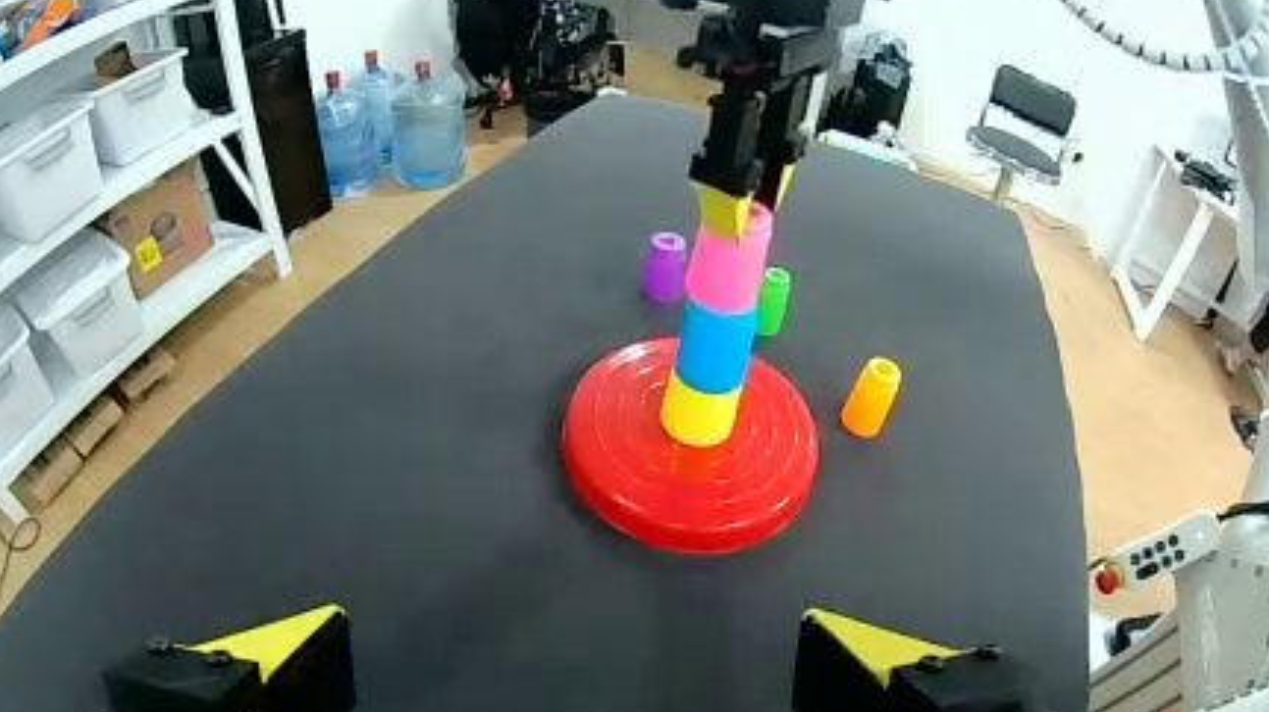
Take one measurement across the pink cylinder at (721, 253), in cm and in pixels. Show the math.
Actual span ≈ 3.6 cm
Edges: (695, 248), (764, 263)
Span in pixels = √((764 − 695)² + (263 − 248)²) = 71 px
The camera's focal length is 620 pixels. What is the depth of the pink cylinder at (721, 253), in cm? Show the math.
Depth = focal length × actual span / span in pixels = 620 × 3.6 / 71 = 31.4 cm
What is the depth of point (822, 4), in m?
0.184
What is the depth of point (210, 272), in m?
1.506
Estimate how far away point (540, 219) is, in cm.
62.9
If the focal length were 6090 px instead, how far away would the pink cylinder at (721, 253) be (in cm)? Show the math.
Depth = focal length × actual span / span in pixels = 6090 × 3.6 / 71 = 308.8 cm
